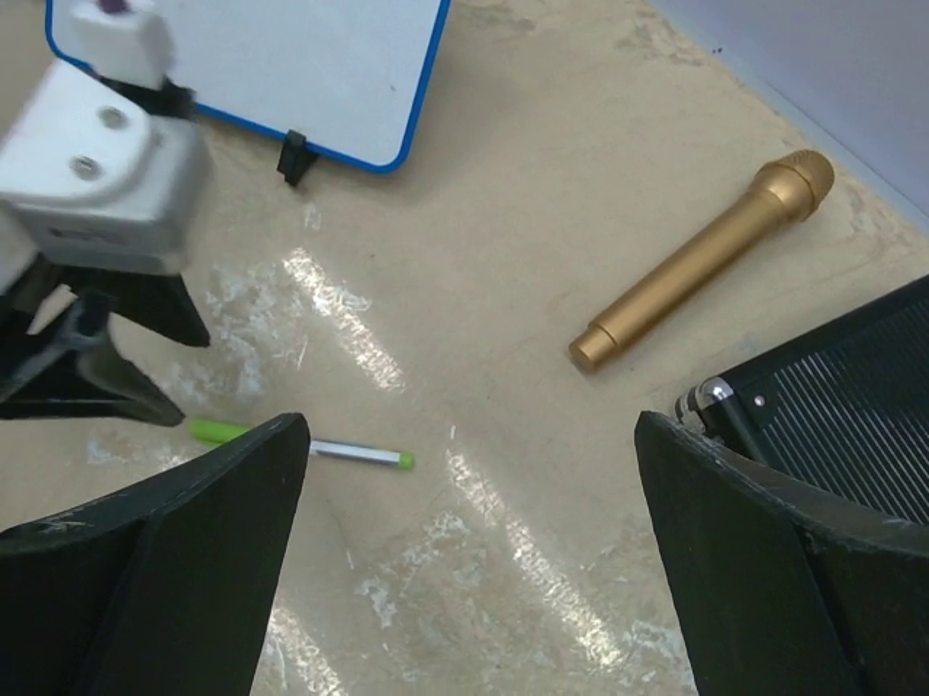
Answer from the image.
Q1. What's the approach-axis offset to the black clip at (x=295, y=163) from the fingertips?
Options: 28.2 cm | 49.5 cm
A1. 28.2 cm

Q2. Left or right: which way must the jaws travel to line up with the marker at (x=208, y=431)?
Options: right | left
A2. left

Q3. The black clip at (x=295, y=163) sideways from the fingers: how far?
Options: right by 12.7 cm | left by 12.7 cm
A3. left by 12.7 cm

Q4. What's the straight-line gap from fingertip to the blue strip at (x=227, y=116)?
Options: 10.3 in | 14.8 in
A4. 14.8 in

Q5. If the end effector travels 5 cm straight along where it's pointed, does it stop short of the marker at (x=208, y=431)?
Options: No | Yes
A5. Yes

